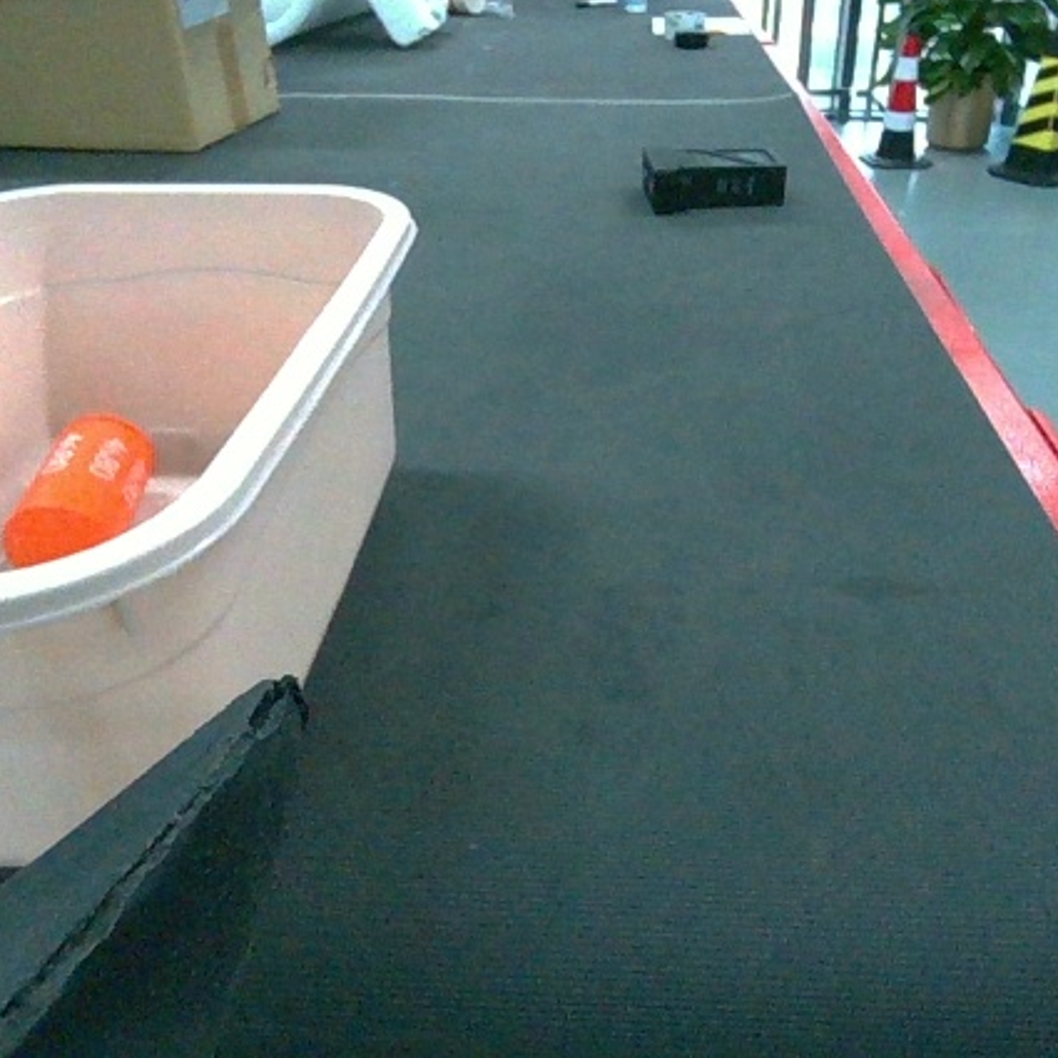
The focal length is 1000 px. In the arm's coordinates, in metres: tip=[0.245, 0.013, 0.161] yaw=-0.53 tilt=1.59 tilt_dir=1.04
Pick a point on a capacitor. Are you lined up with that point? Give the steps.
Capacitor: pixel (78, 489)
Going straight down, the gripper lands: below the image
Gap right in the image ~ -0.257 m
Gap up in the image ~ 0.316 m
Image right, in the arm's axes = (cos(yaw), sin(yaw)) = (cos(-0.53), sin(-0.53)) = (0.863, -0.506)
Image up, in the arm's axes = (-sin(yaw), cos(yaw)) = (0.506, 0.863)
Move = gap right * image right + gap up * image up = -0.257 * (0.863, -0.506) + 0.316 * (0.506, 0.863) = (-0.062, 0.403) m
New position = tip + move = (0.245, 0.013) + (-0.062, 0.403) = (0.183, 0.416) m
Distance to move = sqrt((-0.062)**2 + 0.403**2) = 0.408 m
Lined up (within 0.02 m)? 0.408 >= 0.02, so no
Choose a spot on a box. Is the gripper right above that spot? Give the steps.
Box: pixel (332, 339)
Going straight down, the gripper lands: below the image
Gap right in the image ~ -0.110 m
Gap up in the image ~ 0.252 m
Image right, in the arm's axes = (cos(yaw), sin(yaw)) = (cos(-0.53), sin(-0.53)) = (0.863, -0.506)
Image up, in the arm's axes = (-sin(yaw), cos(yaw)) = (0.506, 0.863)
Move = gap right * image right + gap up * image up = -0.110 * (0.863, -0.506) + 0.252 * (0.506, 0.863) = (0.033, 0.273) m
New position = tip + move = (0.245, 0.013) + (0.033, 0.273) = (0.278, 0.286) m
Distance to move = sqrt(0.033**2 + 0.273**2) = 0.275 m
Lined up (within 0.02 m)? 0.275 >= 0.02, so no
